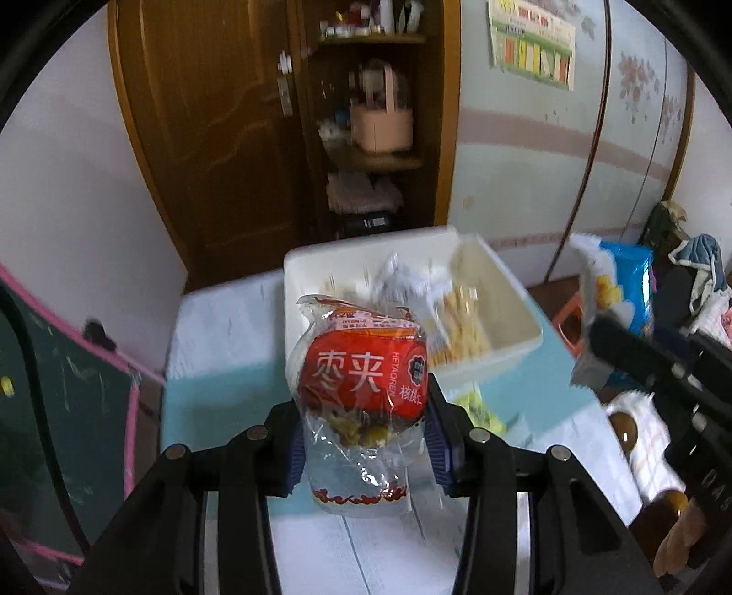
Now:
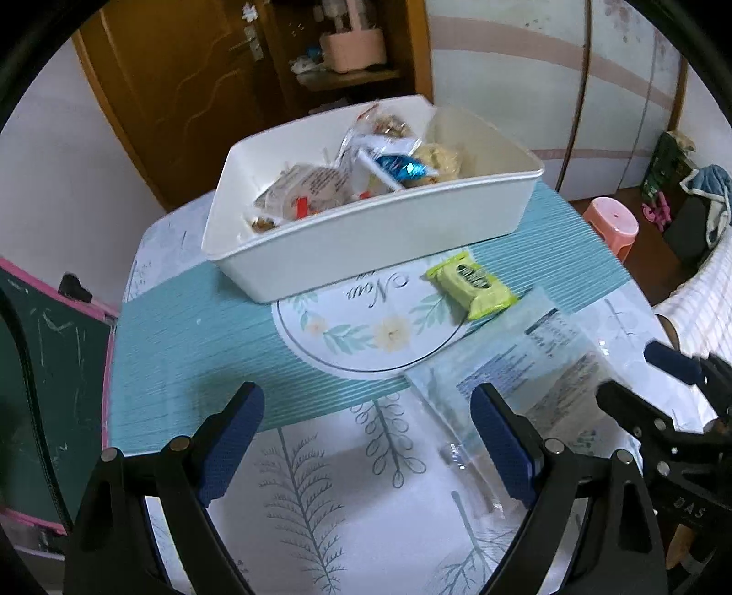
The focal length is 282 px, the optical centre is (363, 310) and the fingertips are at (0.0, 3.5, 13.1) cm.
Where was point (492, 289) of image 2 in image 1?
[492, 424]
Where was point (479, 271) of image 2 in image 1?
[483, 409]
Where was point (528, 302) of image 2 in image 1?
[513, 431]
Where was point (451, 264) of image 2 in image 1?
[465, 400]
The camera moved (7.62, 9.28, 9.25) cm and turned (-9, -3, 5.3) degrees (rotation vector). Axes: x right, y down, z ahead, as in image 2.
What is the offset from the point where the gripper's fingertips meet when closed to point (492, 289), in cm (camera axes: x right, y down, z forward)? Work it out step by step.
In image 1: (492, 424)
Lens distortion: too large to triangulate
Estimated depth ≈ 20.8 cm
Right of the camera ≈ 10.3 cm
Down from the camera ≈ -1.7 cm
From the fingertips = (right, down, depth) - fingertips = (10.3, -1.7, 20.8) - (0.0, 3.5, 13.1) = (10.3, -5.2, 7.7) cm
Between the fingers? no
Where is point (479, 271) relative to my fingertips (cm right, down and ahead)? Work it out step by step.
In image 1: (483, 409)
Lens distortion: too large to triangulate
Estimated depth ≈ 22.7 cm
Right of the camera ≈ 10.0 cm
Down from the camera ≈ -3.4 cm
From the fingertips = (right, down, depth) - fingertips = (10.0, -3.4, 22.7) - (0.0, 3.5, 13.1) = (10.0, -6.9, 9.6) cm
Between the fingers? no
